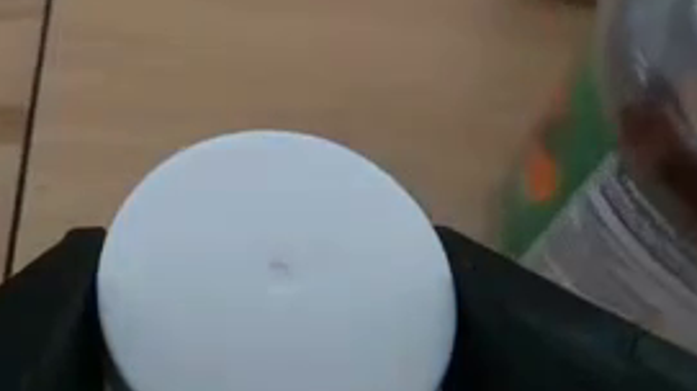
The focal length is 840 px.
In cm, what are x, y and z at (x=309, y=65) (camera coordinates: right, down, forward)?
(-1.0, -3.2, 20.8)

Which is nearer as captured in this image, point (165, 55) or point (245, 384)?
point (245, 384)

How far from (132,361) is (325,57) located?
133 millimetres

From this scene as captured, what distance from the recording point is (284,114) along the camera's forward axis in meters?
0.20

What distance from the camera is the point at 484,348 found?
88 millimetres

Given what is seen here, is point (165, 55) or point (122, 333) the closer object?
point (122, 333)

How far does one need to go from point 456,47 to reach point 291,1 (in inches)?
1.69

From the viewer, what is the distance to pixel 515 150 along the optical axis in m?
0.20

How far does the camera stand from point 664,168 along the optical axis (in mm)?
112

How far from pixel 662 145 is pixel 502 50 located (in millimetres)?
104

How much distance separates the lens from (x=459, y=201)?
0.20 meters

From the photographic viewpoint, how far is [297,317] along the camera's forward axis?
9.2 cm

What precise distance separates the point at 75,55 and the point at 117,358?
140 mm

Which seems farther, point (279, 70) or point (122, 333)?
point (279, 70)

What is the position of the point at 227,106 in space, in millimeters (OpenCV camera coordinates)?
(-30, -22, 204)

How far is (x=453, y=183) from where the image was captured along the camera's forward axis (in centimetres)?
19.9

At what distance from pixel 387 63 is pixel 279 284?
0.12m

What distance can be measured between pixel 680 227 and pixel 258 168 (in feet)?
0.18

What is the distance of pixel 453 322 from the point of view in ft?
0.31

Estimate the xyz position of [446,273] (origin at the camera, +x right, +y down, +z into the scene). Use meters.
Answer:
(0.010, 0.008, 0.096)

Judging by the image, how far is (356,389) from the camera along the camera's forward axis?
9.1cm
